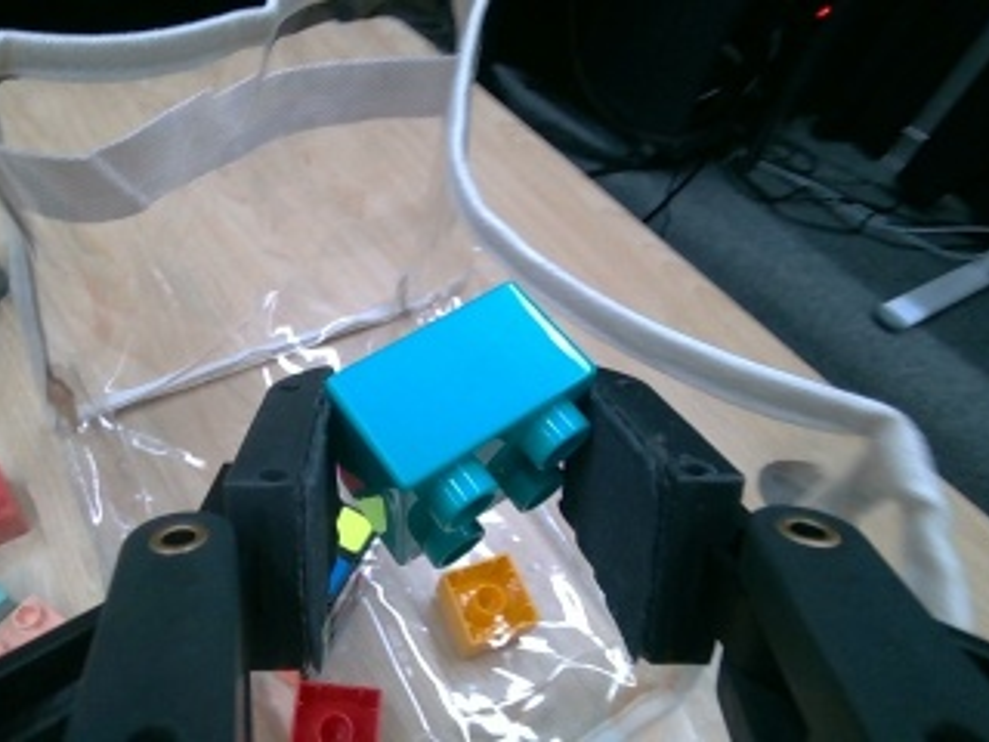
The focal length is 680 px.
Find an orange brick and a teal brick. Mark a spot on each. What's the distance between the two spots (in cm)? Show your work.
Orange brick: pixel (486, 604), depth: about 28.4 cm
Teal brick: pixel (462, 406), depth: about 7.7 cm
Offset in the image plane: about 9.9 cm
Depth offset = 28.4 - 7.7 = 20.7 cm
Straight-line distance = sqrt(offset in the image plane^2 + depth offset^2) = sqrt(9.9^2 + 20.7^2) = 22.9 cm
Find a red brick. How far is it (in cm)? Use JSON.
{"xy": [341, 712], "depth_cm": 24.6}
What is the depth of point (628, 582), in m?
0.075
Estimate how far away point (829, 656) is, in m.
0.049
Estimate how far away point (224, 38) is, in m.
0.182
